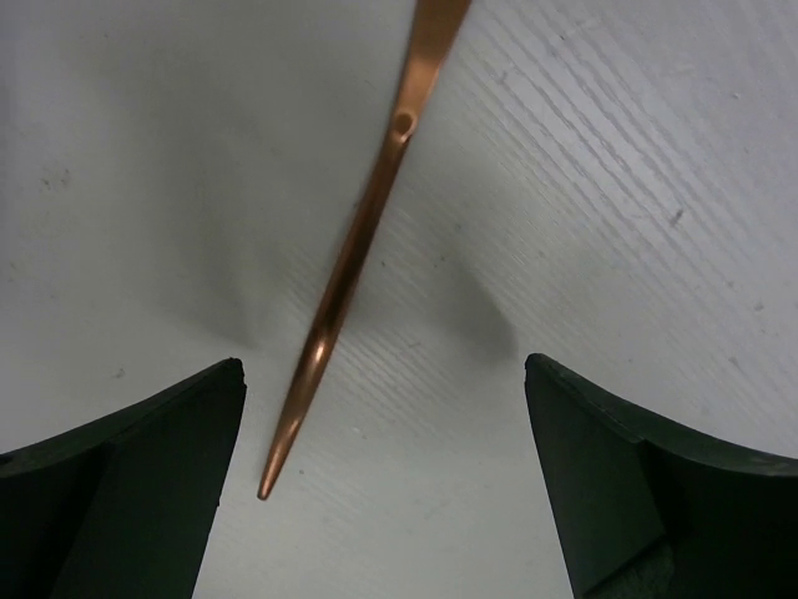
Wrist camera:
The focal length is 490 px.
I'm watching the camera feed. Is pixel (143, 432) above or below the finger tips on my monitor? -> In the shot, pixel (143, 432) is below the finger tips.
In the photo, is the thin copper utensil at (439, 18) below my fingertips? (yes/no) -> No.
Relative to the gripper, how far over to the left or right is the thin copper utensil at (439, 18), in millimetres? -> Something like 15 millimetres to the right.
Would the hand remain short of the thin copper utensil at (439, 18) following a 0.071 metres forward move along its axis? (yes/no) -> No.
